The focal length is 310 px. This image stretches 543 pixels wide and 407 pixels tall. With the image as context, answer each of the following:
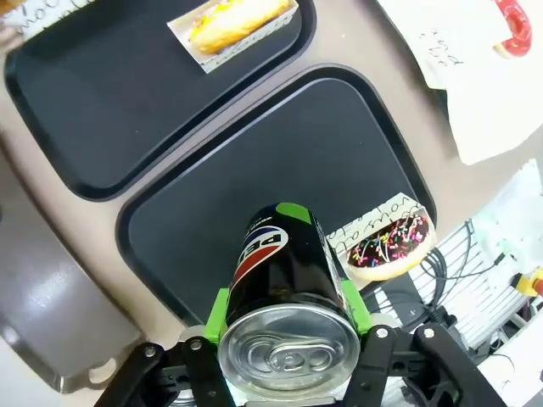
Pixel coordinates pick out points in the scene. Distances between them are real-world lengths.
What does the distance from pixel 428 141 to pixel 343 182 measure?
0.396 feet

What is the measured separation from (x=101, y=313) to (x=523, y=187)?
74.5 cm

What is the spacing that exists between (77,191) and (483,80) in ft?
1.652

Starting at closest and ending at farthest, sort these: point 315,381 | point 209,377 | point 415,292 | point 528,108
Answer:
point 209,377 < point 315,381 < point 528,108 < point 415,292

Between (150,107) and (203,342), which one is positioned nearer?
(203,342)

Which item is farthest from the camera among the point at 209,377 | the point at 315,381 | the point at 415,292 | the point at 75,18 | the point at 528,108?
the point at 415,292

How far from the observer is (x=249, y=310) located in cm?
10.4

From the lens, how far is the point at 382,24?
28.8cm

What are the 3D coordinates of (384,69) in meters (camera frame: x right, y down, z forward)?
(0.127, -0.155, 0.305)

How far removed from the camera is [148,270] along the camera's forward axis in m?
0.350

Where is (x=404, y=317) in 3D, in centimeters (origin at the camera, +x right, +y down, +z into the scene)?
(27.8, 23.0, 57.5)

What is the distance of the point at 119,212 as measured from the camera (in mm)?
327

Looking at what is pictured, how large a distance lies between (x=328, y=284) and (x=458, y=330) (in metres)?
0.715

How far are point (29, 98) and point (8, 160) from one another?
0.088 meters

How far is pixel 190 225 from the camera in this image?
0.338 meters

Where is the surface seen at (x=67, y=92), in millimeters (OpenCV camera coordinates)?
(-233, -132, 280)

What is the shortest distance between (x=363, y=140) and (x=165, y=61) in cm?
23.0

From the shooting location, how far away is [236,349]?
104mm

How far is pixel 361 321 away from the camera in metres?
0.109

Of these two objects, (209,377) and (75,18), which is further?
(75,18)

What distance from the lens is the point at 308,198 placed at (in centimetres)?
34.0

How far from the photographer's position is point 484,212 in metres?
0.516

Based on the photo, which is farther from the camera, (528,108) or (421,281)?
(421,281)
